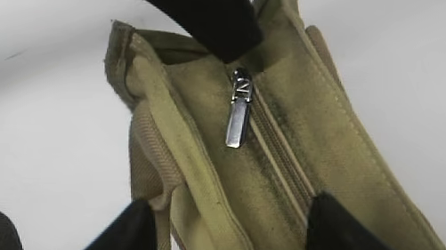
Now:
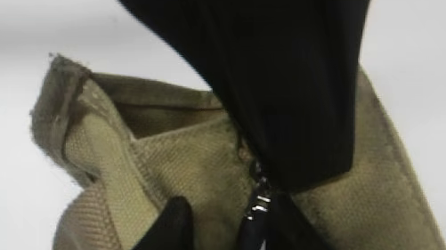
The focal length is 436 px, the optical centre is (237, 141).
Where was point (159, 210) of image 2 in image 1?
[177, 106]
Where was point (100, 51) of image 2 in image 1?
hidden
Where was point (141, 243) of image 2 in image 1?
on the gripper
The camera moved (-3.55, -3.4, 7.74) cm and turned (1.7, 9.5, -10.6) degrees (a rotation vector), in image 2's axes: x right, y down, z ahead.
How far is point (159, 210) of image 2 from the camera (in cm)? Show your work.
Same point in image 1: (177, 106)
Lens distortion: small
With the camera's turn undone = (177, 106) rotated by (-1.7, -9.5, 10.6) degrees = (108, 100)
Disparity in y = 100 - 210 = -110 px
Pixels from centre = 100 - 141 = -41 px
Depth = (focal length × move down - pixels from centre × move ahead) / disparity = (436 × (-3.4) - (-41) × 7.74) / (-110) = (-1482.4 - (-317.34)) / (-110) = -1165.06 / (-110) = 10.6 cm
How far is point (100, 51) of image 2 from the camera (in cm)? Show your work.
Same point in image 1: hidden, so can't triangulate
Depth ≈ 34.5 cm
